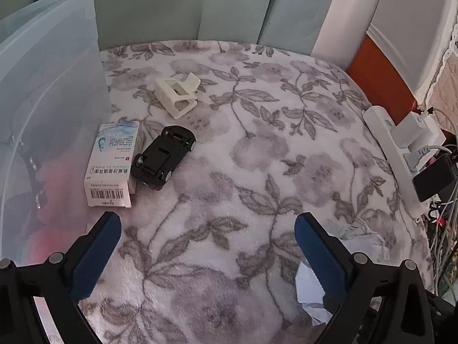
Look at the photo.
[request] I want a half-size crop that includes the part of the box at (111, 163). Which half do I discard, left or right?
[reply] Right.
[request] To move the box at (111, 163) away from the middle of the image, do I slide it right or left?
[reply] Left.
